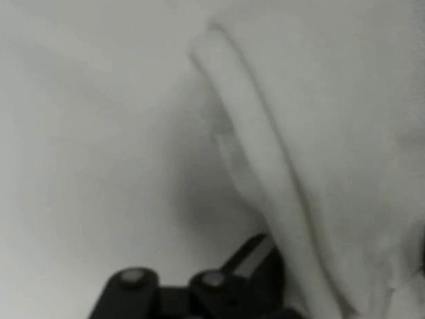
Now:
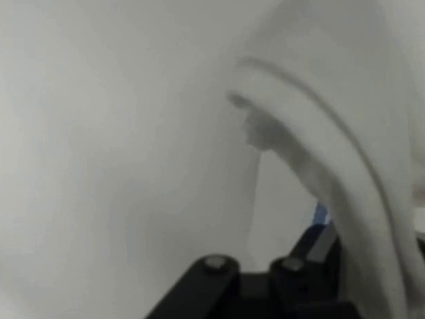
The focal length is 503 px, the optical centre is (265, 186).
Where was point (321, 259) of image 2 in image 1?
on the gripper
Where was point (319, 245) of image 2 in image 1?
on the gripper
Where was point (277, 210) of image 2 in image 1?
out of view
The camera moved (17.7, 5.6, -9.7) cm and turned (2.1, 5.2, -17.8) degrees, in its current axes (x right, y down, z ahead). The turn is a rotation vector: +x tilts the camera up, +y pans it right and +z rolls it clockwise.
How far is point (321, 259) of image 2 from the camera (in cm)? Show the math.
Same point in image 1: it moves with the camera, so can't triangulate
Depth ≈ 13.0 cm
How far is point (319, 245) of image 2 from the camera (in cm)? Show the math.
Same point in image 1: it moves with the camera, so can't triangulate
Depth ≈ 14.3 cm
